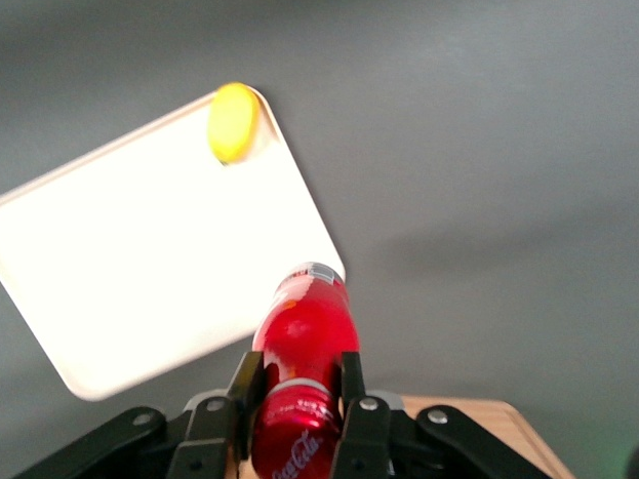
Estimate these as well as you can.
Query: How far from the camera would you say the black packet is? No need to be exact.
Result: no black packet in this image
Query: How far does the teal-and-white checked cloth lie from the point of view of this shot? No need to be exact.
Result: no teal-and-white checked cloth in view
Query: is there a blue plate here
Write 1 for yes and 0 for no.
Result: 0
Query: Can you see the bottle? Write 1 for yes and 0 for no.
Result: 1
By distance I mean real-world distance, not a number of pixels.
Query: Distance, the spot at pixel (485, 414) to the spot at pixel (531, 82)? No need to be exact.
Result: approximately 15 inches
